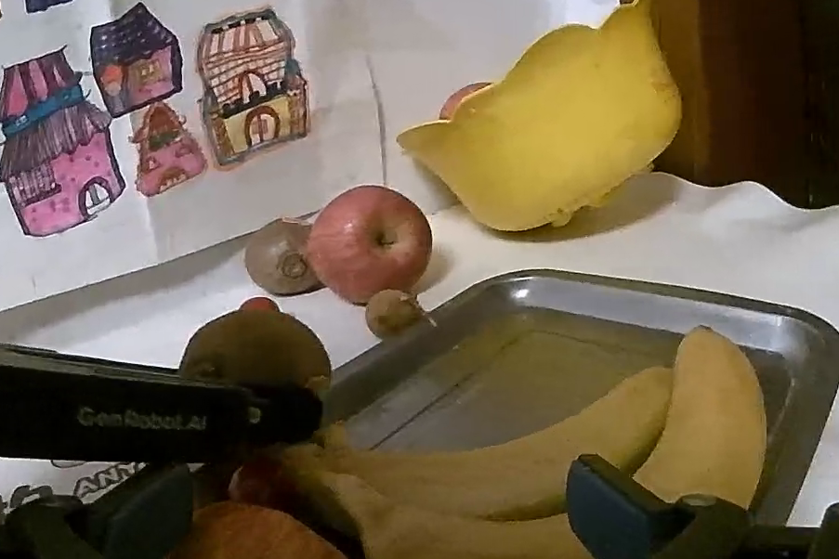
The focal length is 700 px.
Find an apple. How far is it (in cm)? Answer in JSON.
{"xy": [370, 242], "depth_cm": 39.5}
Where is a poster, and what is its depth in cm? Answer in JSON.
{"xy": [101, 79], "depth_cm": 40.1}
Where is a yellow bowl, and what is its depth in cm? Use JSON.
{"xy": [586, 109], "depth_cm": 38.5}
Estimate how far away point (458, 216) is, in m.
0.54
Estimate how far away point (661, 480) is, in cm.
19.0
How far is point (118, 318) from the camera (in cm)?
44.7
